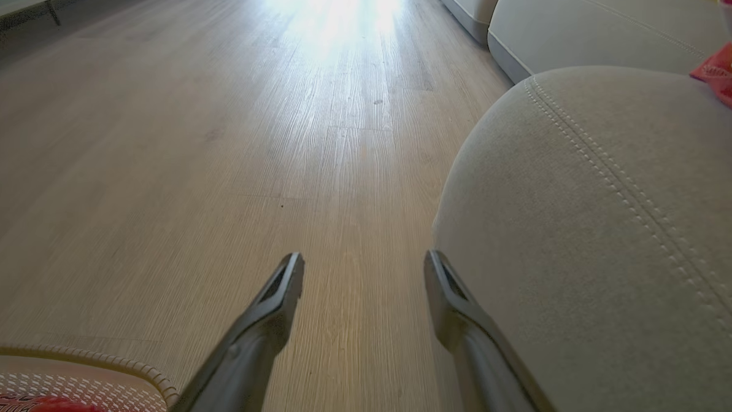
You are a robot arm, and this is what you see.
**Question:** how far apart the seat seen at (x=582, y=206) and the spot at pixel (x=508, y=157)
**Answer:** 8.4 cm or so.

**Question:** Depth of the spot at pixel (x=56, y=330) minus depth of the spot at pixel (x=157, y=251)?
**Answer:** Approximately -10.8 cm.

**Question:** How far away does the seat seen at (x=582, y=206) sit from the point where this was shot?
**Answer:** Its depth is about 18.2 cm.

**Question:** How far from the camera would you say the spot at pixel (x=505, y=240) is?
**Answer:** Somewhere near 23.8 cm.

